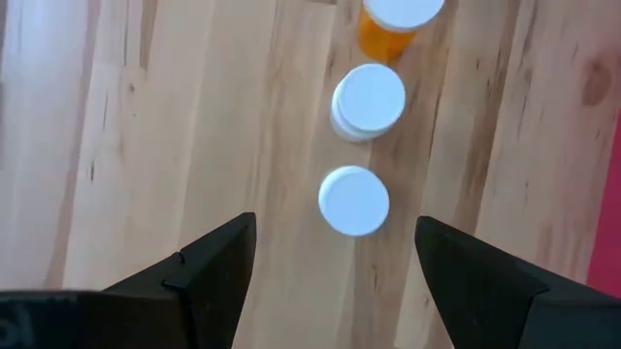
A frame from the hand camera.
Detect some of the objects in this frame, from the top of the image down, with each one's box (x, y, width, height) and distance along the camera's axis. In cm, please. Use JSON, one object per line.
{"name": "orange pill bottle", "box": [358, 0, 86, 63], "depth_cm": 17.2}
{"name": "white bottle", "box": [331, 64, 75, 78], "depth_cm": 16.4}
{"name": "white bottle", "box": [318, 166, 72, 71], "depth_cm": 16.7}

